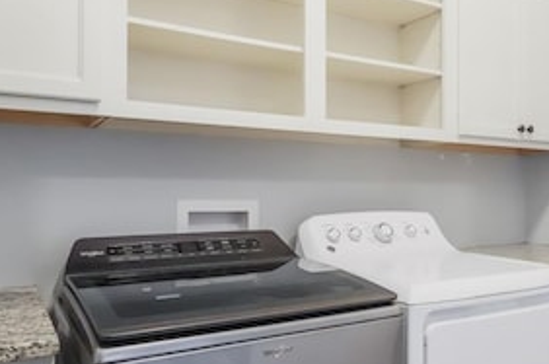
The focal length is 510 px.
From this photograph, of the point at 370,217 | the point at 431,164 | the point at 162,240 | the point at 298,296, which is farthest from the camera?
the point at 431,164

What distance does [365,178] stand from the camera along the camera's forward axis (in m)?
2.15

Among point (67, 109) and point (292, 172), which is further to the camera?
point (292, 172)

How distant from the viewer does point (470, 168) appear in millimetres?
2409

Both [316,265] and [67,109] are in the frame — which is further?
[316,265]

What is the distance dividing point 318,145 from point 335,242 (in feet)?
1.38

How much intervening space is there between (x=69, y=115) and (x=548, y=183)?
2182mm

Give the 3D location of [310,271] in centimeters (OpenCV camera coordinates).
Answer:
(12, 27, 157)

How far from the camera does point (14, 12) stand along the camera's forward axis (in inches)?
51.9

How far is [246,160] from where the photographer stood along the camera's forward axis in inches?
75.1

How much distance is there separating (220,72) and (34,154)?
658 mm

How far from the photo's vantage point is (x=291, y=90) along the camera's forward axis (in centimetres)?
190

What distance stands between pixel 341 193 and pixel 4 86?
124cm

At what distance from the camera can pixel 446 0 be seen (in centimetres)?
194

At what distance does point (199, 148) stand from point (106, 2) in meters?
0.58

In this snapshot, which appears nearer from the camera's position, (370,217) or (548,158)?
(370,217)

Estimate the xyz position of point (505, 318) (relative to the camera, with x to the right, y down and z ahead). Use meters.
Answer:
(0.67, 0.39, 1.40)

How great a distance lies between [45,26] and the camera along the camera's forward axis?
1.35 m

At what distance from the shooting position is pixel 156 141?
177 cm

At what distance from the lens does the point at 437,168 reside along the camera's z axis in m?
2.32

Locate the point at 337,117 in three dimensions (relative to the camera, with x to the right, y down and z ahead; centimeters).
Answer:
(27, -26, 210)

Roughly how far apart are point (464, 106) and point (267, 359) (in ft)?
4.41

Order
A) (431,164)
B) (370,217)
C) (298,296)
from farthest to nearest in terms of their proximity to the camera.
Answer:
(431,164) → (370,217) → (298,296)
